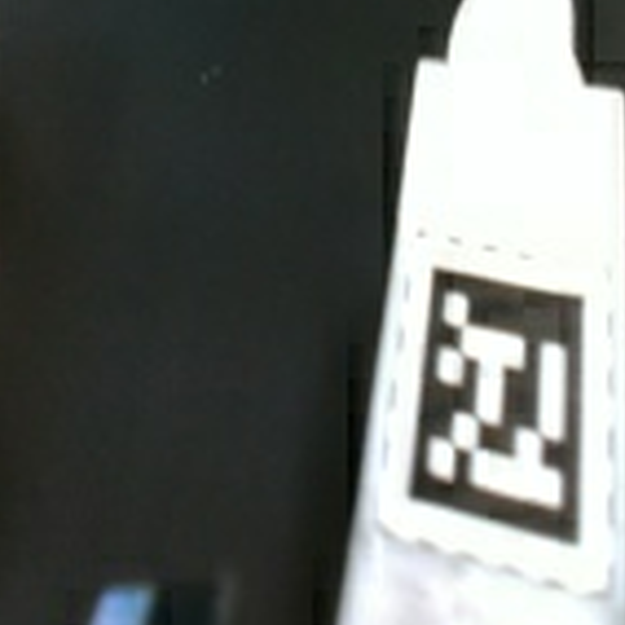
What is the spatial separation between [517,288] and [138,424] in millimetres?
70

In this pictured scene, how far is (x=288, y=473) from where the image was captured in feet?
0.385

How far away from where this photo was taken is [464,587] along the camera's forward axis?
75mm

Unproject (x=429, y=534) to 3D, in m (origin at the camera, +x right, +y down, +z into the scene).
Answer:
(0.013, 0.014, 0.078)

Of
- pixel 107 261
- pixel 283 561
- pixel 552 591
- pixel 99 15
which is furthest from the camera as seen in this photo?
pixel 99 15

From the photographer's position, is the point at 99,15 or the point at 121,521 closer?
the point at 121,521

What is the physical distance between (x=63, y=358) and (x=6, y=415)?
0.034ft

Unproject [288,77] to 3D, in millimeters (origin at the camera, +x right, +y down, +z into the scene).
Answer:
(-5, -29, 150)

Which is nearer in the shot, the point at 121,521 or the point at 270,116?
the point at 121,521

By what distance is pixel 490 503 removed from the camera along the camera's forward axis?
3.07 inches

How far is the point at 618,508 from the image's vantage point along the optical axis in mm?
76

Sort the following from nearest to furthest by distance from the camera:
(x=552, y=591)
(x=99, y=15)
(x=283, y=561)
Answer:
1. (x=552, y=591)
2. (x=283, y=561)
3. (x=99, y=15)

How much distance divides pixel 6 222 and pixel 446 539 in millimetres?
103

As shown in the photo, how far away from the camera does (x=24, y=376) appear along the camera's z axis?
0.429 ft

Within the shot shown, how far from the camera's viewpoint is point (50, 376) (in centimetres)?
13.0

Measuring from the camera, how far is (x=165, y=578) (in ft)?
0.372

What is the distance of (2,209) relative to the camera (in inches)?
5.73

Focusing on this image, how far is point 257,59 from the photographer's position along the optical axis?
153 millimetres

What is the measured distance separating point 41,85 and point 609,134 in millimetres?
119

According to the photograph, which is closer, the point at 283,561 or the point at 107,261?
the point at 283,561

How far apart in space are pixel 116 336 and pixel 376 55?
6.2 cm

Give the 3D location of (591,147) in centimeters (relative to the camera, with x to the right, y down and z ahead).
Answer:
(3.9, -1.3, 9.4)

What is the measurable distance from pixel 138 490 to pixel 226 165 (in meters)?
0.042
